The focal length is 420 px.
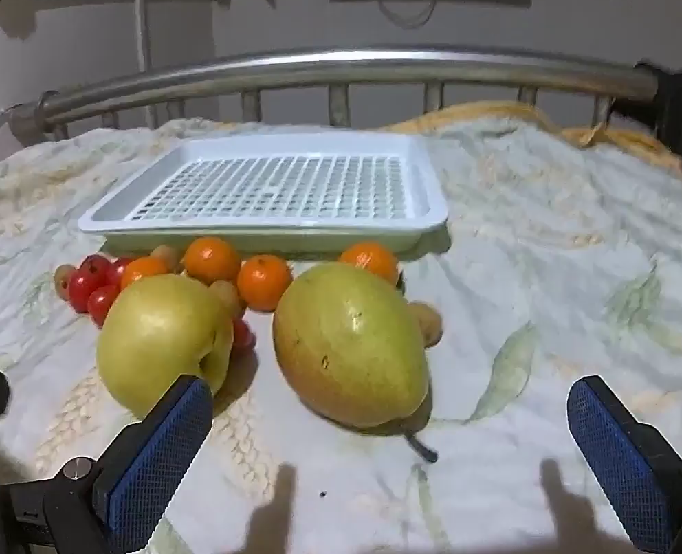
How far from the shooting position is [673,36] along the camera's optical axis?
1.127 m

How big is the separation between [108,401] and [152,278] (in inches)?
2.93

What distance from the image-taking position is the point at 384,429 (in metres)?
0.184

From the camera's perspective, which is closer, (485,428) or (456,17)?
(485,428)

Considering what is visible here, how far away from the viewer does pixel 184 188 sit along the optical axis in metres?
0.432

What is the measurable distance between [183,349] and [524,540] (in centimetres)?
15.8

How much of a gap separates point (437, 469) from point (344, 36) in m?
1.614

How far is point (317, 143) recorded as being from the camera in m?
0.501

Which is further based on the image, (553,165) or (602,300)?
(553,165)

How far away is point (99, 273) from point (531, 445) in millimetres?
290

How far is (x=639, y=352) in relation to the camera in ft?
0.651

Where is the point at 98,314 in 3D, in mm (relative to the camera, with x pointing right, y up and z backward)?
(-162, -26, -248)

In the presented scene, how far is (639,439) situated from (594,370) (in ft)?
0.494

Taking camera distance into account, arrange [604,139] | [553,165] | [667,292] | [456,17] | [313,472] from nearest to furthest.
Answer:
1. [313,472]
2. [667,292]
3. [553,165]
4. [604,139]
5. [456,17]

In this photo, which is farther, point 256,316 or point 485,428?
point 256,316

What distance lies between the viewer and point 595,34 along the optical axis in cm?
122.9

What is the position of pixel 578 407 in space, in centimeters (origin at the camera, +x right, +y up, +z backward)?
(6.1, -3.5, -9.4)

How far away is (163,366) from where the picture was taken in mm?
166

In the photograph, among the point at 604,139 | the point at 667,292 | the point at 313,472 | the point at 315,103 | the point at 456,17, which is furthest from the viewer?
the point at 315,103

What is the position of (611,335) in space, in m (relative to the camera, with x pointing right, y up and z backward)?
(0.161, -0.037, -0.216)

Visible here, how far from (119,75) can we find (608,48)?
1.732m

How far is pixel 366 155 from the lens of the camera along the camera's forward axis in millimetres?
497

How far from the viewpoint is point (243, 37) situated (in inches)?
58.07
